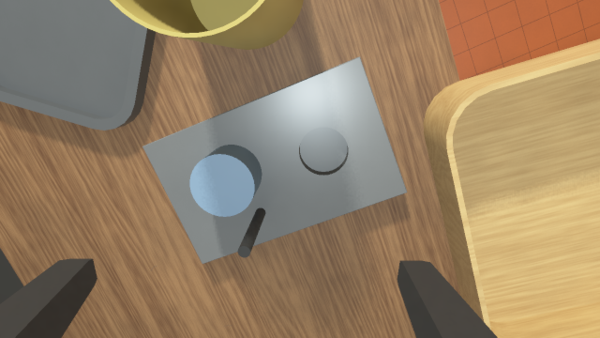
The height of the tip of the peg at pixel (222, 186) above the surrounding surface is 3 cm.
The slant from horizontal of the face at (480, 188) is 0°.
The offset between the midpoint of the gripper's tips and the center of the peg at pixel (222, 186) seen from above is 5 cm.
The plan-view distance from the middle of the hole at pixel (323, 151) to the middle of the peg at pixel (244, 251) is 6 cm.
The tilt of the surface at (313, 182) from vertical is 90°.
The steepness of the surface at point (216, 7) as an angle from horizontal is 0°.
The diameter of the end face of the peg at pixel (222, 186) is 4 cm.
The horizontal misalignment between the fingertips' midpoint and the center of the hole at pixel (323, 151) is 2 cm.
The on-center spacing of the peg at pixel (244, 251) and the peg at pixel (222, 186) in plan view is 3 cm.
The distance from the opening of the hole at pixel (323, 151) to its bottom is 1 cm.
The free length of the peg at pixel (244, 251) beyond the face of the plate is 6 cm.
